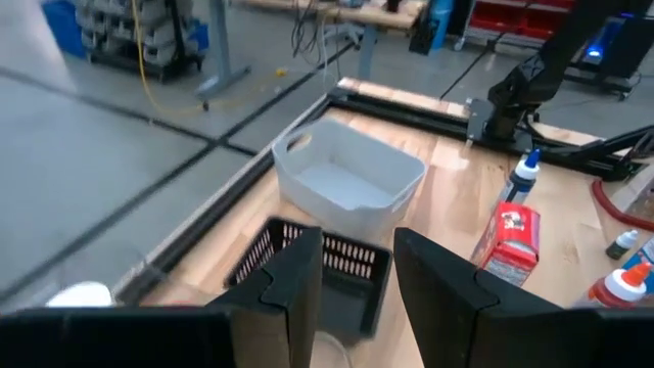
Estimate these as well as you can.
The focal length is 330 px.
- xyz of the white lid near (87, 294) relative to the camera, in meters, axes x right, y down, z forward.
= (-0.182, 0.081, 0.245)
